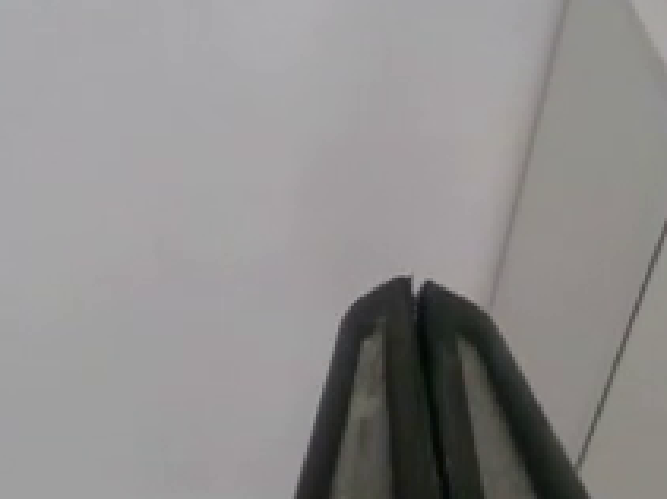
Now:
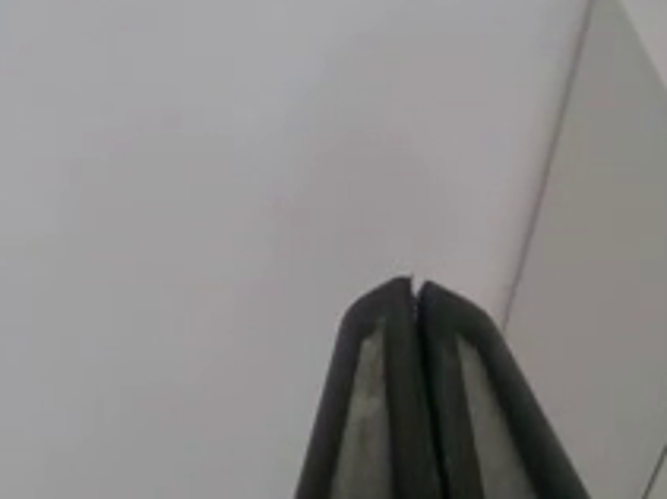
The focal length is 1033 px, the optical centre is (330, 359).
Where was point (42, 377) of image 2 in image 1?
[82, 302]
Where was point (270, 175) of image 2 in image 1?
[292, 111]
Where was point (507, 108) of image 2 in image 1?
[504, 50]
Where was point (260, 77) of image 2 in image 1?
[284, 20]
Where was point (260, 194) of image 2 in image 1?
[283, 129]
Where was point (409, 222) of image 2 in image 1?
[416, 156]
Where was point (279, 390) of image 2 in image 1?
[297, 315]
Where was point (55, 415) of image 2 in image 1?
[92, 338]
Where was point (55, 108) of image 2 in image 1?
[101, 48]
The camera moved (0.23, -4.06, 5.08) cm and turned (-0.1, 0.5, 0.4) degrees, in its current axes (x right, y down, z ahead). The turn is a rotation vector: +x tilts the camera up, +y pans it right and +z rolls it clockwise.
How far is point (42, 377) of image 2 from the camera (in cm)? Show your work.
In image 1: (82, 302)
Lens distortion: small
Without the rotation = (82, 302) rotated by (0.1, -0.5, -0.4) degrees = (72, 302)
Disparity in y = 302 - 377 = -75 px
Pixels from centre = 302 - 359 = -57 px
Depth = (focal length × move down - pixels from centre × move ahead) / disparity = (1033 × (-4.06) - (-57) × 5.08) / (-75) = (-4193.98 - (-289.56)) / (-75) = -3904.42 / (-75) = 52.1 cm
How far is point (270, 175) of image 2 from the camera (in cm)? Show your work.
In image 1: (292, 111)
Lens distortion: small
Without the rotation = (292, 111) rotated by (0.1, -0.5, -0.4) degrees = (281, 109)
Disparity in y = 109 - 175 = -66 px
Pixels from centre = 109 - 359 = -250 px
Depth = (focal length × move down - pixels from centre × move ahead) / disparity = (1033 × (-4.06) - (-250) × 5.08) / (-66) = (-4193.98 - (-1270)) / (-66) = -2923.98 / (-66) = 44.3 cm
